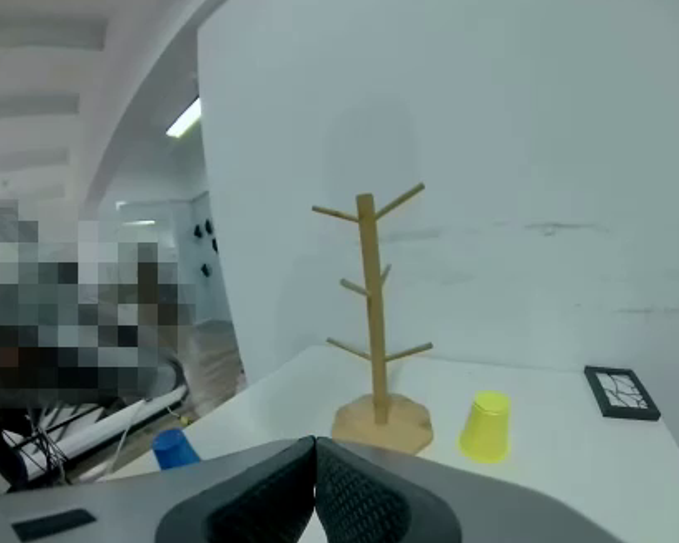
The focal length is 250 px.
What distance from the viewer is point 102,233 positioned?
2841mm

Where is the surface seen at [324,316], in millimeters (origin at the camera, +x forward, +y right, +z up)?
(704, -42, -127)

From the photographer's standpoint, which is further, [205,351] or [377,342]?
[205,351]

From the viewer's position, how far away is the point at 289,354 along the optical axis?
0.800 m

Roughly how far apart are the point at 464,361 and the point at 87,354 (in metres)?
0.624

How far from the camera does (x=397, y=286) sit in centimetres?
58.5

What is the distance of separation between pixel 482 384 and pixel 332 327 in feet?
1.339

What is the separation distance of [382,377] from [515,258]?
359 mm

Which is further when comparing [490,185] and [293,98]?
[293,98]

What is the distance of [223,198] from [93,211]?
3452mm

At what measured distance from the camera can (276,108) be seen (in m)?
0.688

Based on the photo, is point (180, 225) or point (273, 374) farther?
point (180, 225)

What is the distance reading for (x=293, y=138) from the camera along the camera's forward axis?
26.59 inches

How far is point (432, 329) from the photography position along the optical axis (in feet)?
1.811

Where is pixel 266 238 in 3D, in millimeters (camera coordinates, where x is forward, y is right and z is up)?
(778, -228, 109)

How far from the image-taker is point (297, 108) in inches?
25.72

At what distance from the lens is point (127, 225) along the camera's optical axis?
10.847ft

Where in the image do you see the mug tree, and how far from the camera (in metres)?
(374, 332), 0.325 metres
